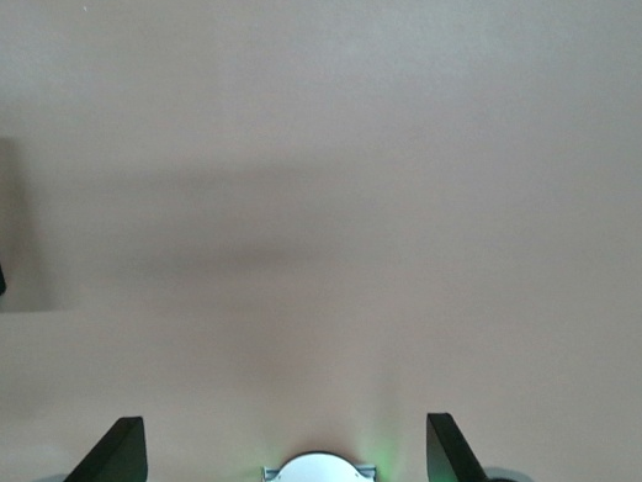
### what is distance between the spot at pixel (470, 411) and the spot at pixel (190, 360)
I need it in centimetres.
43.7 cm

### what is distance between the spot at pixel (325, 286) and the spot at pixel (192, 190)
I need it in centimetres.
22.5 cm

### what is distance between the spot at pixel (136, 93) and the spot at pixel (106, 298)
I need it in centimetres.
29.6 cm

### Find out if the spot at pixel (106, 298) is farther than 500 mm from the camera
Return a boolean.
True

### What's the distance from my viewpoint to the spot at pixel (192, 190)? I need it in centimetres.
63.8 cm

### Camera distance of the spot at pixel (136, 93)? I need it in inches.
23.7 in

